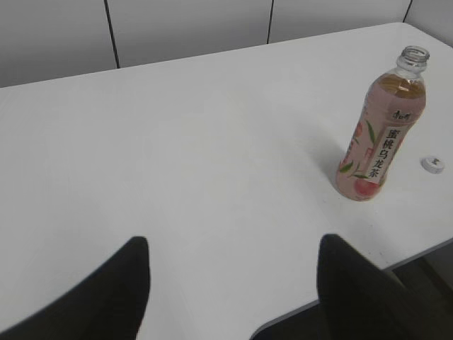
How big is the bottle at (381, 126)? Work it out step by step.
True size ≈ 19.7 cm
Edge pixels: (347, 197), (421, 48)
Size in pixels = √((421 − 347)² + (197 − 48)²) = 166 px
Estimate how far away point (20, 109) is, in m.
0.559
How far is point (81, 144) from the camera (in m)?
0.511
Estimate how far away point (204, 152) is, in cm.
51.0
